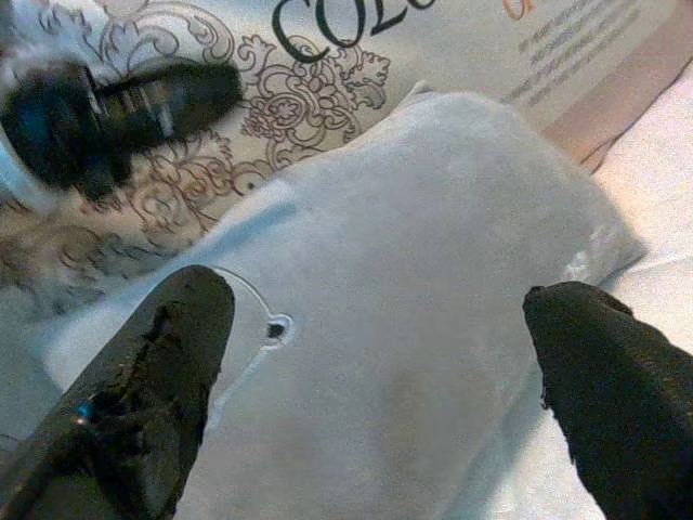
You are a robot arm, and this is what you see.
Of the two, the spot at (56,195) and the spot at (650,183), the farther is the spot at (650,183).
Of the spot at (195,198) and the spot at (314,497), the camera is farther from the spot at (195,198).
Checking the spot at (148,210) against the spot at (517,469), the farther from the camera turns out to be the spot at (148,210).
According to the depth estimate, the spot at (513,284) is 28.3 cm from the camera.
